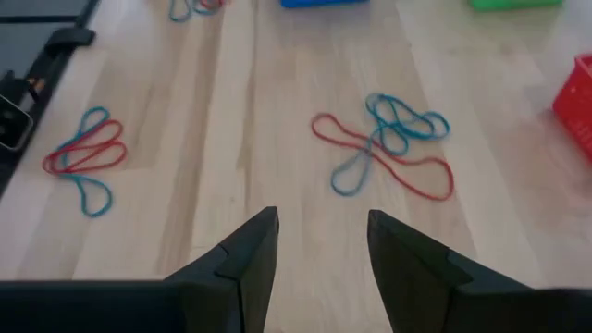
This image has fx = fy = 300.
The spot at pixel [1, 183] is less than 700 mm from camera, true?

yes

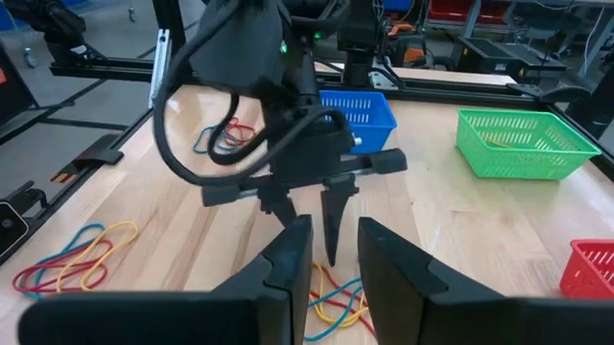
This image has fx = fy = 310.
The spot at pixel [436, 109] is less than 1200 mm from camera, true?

yes

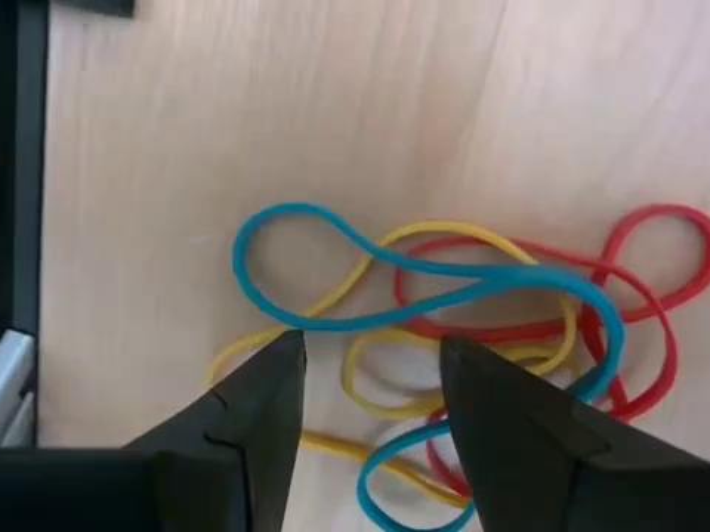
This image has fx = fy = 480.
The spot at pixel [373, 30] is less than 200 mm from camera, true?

yes

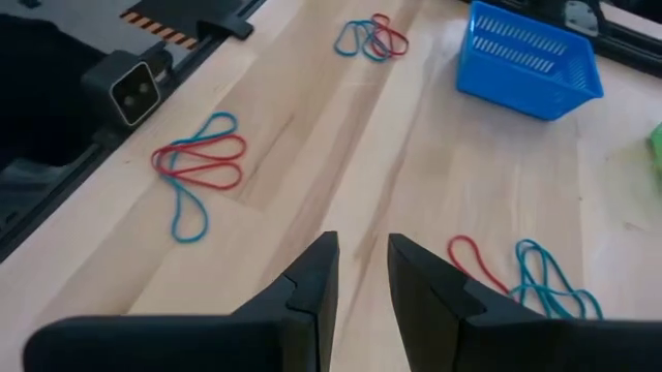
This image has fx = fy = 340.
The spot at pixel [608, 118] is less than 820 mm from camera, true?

yes

